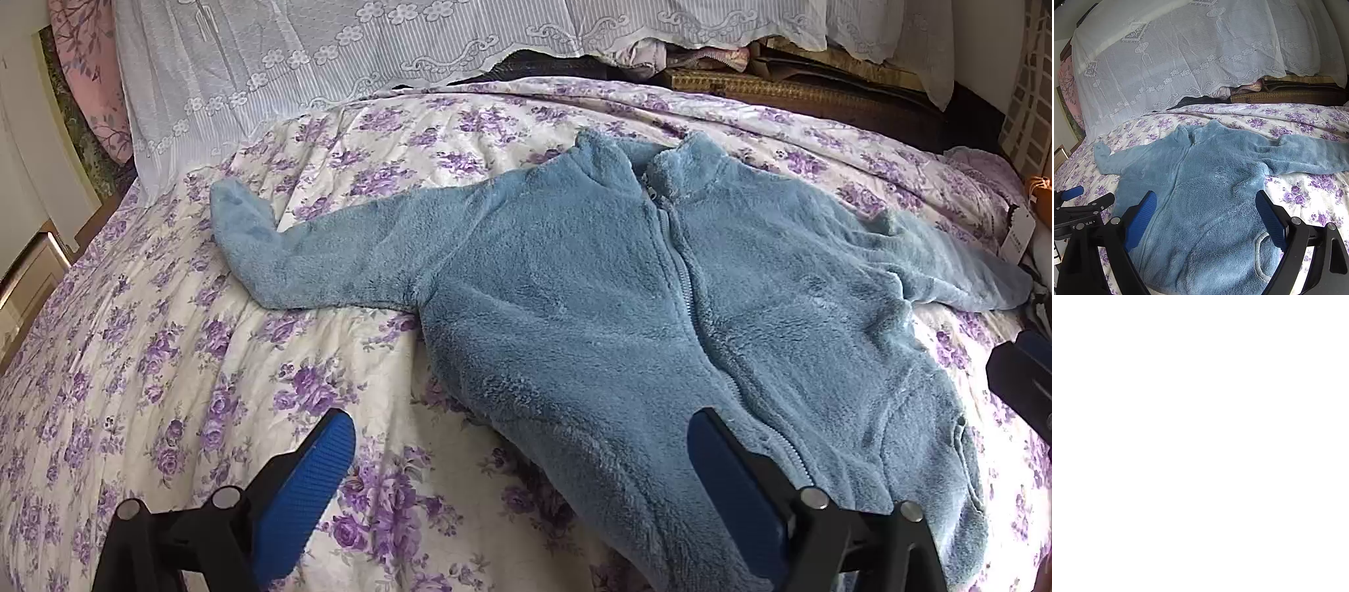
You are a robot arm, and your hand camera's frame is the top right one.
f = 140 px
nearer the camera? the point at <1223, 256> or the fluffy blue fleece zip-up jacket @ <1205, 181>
The point at <1223, 256>
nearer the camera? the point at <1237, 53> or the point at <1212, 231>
The point at <1212, 231>
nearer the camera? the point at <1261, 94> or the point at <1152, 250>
The point at <1152, 250>
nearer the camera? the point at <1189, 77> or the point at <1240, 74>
The point at <1240, 74>
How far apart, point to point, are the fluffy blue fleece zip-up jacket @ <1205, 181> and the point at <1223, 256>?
Approx. 12.7 cm
